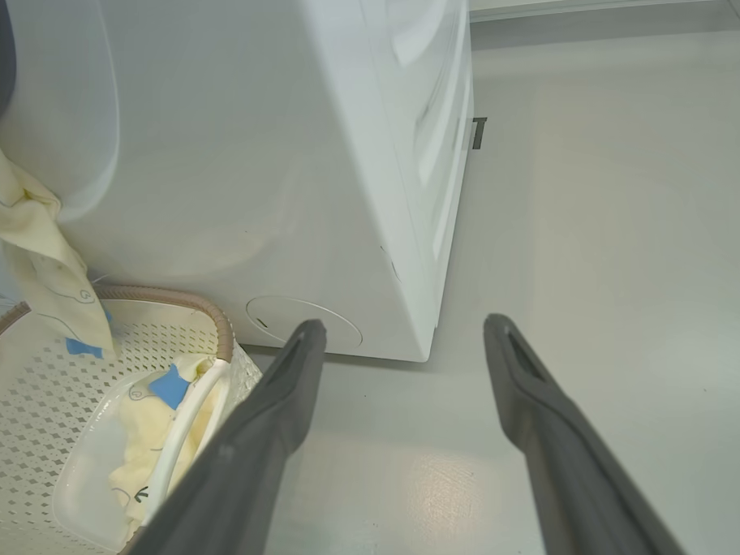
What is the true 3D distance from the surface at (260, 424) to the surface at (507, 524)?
about 0.315m
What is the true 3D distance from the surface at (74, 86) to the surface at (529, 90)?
about 0.598m
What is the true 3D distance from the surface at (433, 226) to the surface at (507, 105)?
about 0.371m
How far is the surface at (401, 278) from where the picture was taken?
about 0.266m
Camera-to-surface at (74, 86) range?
about 0.218m
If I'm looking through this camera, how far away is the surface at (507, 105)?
about 0.600m
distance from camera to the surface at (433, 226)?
about 0.350m
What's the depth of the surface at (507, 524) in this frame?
about 0.303m
